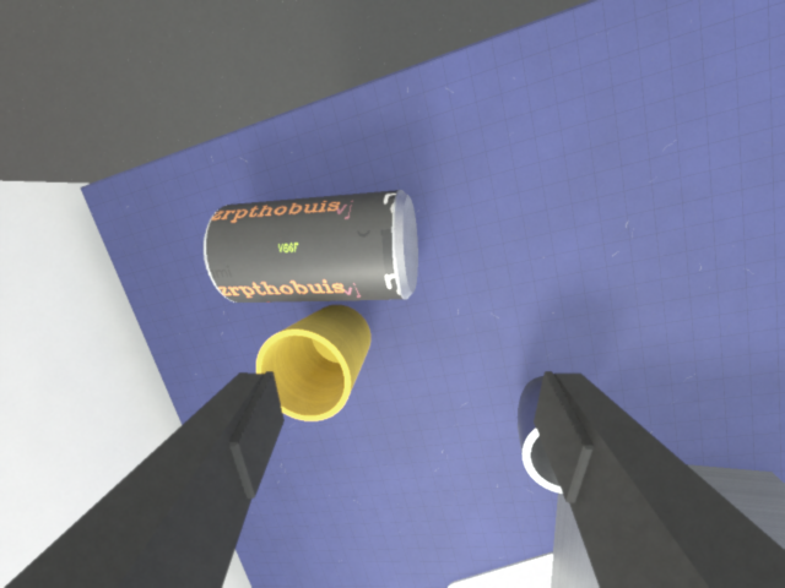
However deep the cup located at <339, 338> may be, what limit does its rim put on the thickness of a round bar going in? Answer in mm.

Roughly 54 millimeters

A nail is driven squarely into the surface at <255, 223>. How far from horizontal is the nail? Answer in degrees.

Roughly 51 deg

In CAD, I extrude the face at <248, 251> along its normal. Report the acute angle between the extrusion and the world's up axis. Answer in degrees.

Roughly 9 deg

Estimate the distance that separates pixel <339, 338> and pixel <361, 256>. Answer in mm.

Roughly 56 millimeters

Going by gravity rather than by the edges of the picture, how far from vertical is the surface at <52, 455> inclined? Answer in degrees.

Roughly 0 deg

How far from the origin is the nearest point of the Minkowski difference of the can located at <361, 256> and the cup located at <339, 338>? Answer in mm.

Roughly 10 millimeters

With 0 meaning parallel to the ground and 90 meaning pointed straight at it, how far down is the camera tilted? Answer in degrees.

Roughly 71 deg

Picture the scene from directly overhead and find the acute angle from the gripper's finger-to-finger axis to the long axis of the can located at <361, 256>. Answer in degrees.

Roughly 3 deg

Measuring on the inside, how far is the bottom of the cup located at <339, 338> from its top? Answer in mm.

Roughly 65 millimeters

